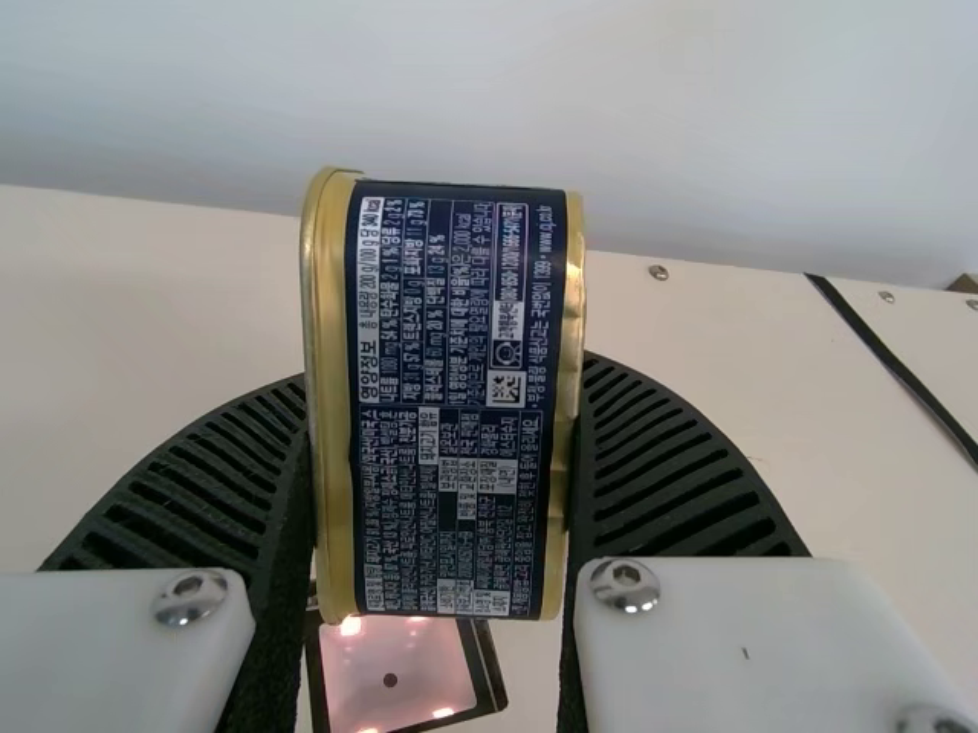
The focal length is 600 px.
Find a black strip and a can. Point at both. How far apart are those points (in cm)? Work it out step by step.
Black strip: at (822, 286), depth ≈ 48.1 cm
Can: at (443, 289), depth ≈ 9.8 cm
Gap across the image ≈ 28.2 cm
Depth gap = 48.1 − 9.8 = 38.3 cm
Straight-line distance = √(gap across the image² + depth gap²) = √(28.2² + 38.3²) = 47.6 cm
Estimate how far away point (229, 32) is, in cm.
28.2
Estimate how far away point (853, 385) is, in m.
0.395
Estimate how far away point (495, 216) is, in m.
0.098
